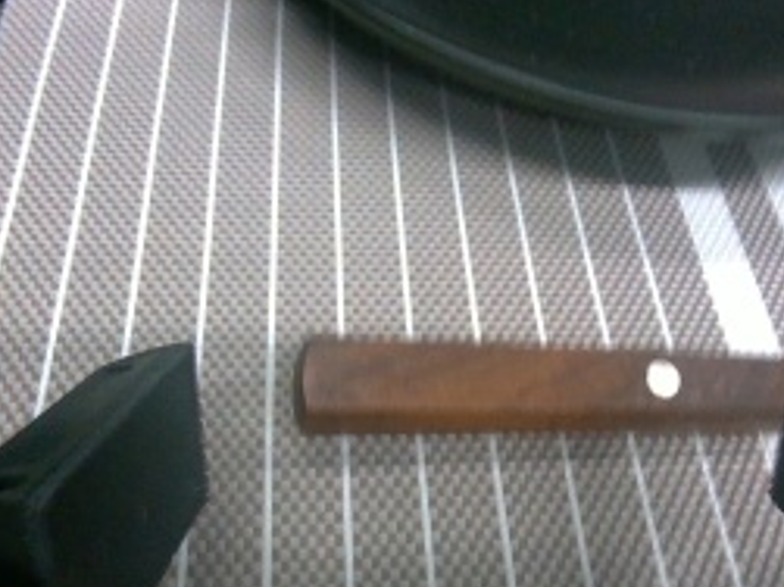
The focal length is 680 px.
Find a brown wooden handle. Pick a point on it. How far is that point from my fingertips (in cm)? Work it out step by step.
Where the fingertips would meet: at (489, 398), depth ≈ 11.2 cm
Brown wooden handle: at (376, 385), depth ≈ 11.0 cm
Ahead = object depth − fingertip depth = 11.0 − 11.2 = -0.2 cm
Right of the fingertips ≈ -1.9 cm
Down from the fingertips ≈ -0.2 cm
Total distance = √(ahead² + right² + down²) = √((-0.2)² + (-1.9)² + (-0.2)²) = 1.9 cm
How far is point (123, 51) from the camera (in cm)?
15.6
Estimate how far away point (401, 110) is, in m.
0.156
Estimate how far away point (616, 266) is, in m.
0.141
